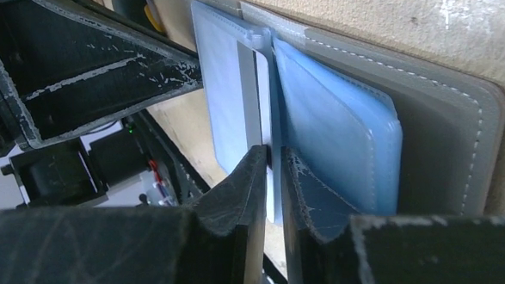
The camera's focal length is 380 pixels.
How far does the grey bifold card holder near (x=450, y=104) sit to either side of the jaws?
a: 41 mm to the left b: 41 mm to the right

b

